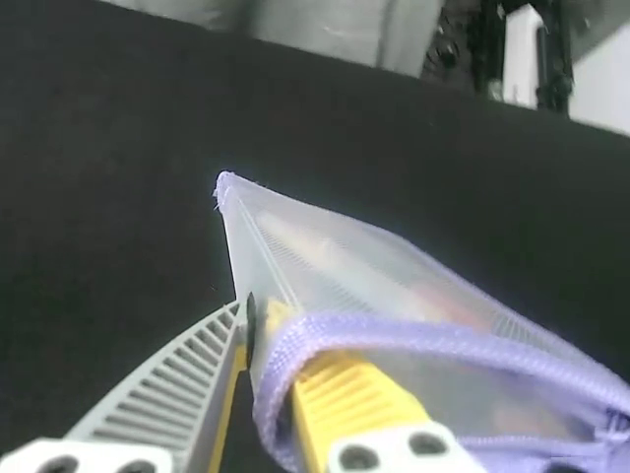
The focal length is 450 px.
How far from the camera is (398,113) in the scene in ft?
1.214

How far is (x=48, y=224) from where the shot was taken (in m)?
0.308

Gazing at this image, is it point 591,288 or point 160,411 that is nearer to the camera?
point 160,411

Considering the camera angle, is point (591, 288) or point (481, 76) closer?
point (591, 288)

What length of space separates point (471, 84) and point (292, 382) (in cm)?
123.9

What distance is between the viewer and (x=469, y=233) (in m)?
0.354

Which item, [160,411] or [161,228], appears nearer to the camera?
[160,411]

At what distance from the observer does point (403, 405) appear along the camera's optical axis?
0.089m

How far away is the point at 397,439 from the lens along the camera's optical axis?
0.077m

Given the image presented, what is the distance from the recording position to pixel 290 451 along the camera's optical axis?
0.355ft

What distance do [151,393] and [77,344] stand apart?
235 millimetres

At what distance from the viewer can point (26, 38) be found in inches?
13.33

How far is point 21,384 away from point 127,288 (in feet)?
0.279

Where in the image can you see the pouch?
(394,286)

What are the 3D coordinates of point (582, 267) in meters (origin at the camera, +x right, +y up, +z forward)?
(0.224, -0.031, 0.360)

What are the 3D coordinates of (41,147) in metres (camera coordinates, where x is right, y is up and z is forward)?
(-0.187, 0.058, 0.320)

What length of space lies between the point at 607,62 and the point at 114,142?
3.419 ft

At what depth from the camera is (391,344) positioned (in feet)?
0.365
